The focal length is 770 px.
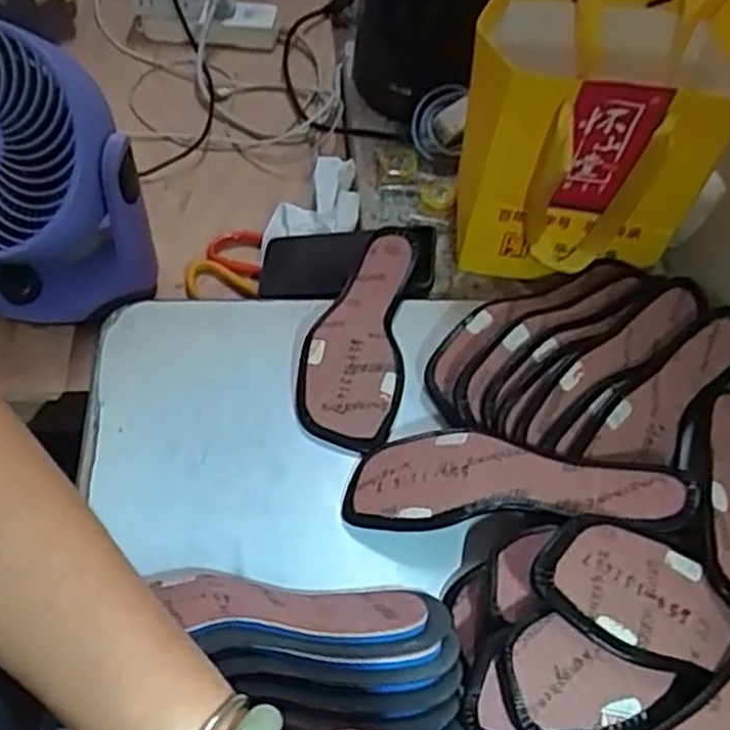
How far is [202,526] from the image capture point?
54.9 cm

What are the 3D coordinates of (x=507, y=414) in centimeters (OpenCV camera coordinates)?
(10.2, 4.3, 58.1)

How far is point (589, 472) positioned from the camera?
0.54 meters

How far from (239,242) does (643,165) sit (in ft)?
1.21

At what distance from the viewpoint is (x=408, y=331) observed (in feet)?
2.31

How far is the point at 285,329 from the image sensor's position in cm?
65.4

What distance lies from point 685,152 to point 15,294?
1.859ft

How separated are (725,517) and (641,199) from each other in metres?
0.28

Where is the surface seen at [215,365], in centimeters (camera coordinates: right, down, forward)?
(-12.6, 0.6, 62.9)

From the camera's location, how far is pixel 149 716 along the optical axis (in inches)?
9.69

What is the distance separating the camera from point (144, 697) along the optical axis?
248mm

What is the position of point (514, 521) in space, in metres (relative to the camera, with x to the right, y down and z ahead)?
(0.106, 0.119, 0.560)

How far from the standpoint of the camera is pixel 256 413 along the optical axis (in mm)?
606

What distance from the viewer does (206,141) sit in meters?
0.88

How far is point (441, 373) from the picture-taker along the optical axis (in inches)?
24.30

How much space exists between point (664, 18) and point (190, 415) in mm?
514

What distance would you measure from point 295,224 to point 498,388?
306mm

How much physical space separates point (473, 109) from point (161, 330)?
310mm
